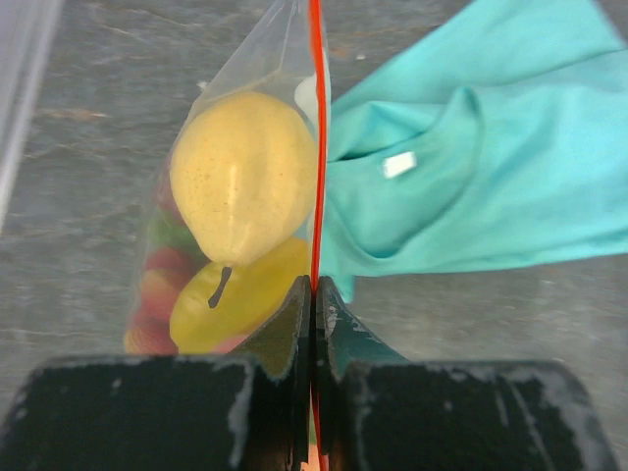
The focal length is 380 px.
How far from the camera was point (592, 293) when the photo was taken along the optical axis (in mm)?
335

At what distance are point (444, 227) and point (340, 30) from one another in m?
0.200

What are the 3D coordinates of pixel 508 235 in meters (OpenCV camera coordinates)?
(0.156, 0.000, 0.315)

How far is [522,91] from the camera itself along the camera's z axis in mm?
308

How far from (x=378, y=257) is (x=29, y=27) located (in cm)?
38.3

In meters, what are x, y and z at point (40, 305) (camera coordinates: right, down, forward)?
(-0.255, 0.065, 0.345)

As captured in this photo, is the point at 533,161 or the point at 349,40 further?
the point at 349,40

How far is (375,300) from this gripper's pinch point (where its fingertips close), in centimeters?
20.0

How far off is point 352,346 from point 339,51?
1.063 ft

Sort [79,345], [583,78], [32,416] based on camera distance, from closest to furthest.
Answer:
[32,416] < [583,78] < [79,345]

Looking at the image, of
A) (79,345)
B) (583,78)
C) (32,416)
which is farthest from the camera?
(79,345)

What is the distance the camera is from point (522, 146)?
313 millimetres

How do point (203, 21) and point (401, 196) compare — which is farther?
point (203, 21)

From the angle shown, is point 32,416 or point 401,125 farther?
point 401,125

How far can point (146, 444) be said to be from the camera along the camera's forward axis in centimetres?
2.9

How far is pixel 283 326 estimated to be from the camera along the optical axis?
0.096 m

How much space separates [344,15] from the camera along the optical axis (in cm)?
34.5

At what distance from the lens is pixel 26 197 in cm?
34.8

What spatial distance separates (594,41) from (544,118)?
0.084 m

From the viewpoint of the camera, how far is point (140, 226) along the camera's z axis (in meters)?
0.343

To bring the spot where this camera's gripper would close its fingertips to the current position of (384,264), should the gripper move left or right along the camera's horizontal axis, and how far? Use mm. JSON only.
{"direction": "right", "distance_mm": 53}

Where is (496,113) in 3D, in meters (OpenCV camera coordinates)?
(0.142, -0.098, 0.308)

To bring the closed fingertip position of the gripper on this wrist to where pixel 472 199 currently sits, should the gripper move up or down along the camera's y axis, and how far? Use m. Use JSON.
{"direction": "up", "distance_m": 0.048}

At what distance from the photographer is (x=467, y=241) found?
1.018 ft

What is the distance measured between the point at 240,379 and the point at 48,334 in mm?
400

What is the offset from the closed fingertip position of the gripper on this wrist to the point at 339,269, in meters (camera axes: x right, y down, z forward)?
(0.018, 0.010, 0.173)

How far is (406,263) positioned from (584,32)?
0.261 m
